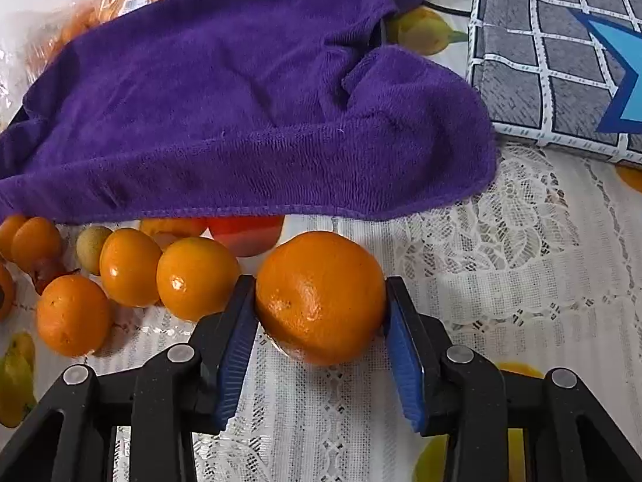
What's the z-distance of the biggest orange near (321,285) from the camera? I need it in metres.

0.096 m.

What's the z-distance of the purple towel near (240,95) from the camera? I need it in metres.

0.202 m.

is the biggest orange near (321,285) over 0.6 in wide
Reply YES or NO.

YES.

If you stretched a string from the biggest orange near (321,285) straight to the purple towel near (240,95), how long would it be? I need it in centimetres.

14.2 cm.

